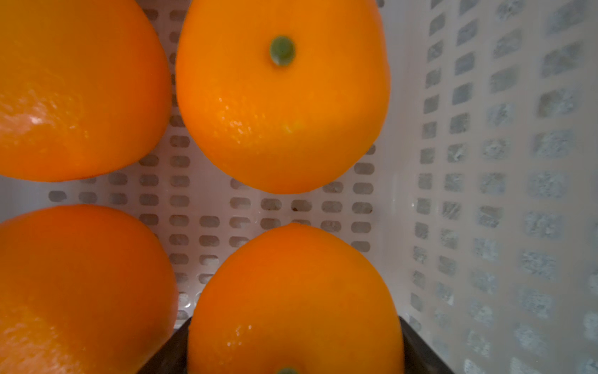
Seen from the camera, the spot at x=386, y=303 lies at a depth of 0.08 metres.
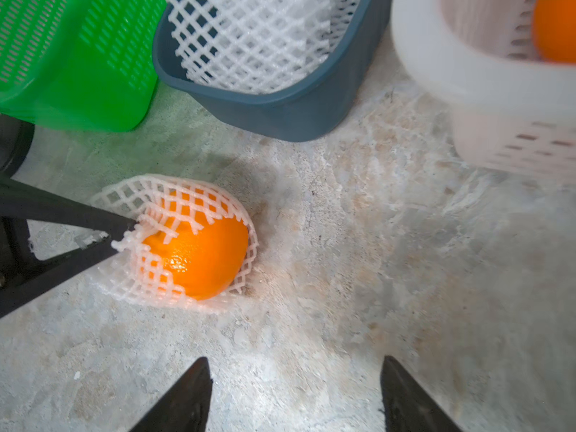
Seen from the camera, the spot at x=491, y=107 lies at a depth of 0.06 metres.
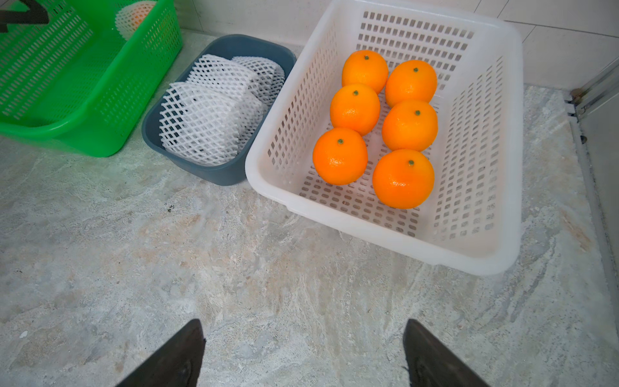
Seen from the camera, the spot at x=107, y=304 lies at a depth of 0.29 metres.
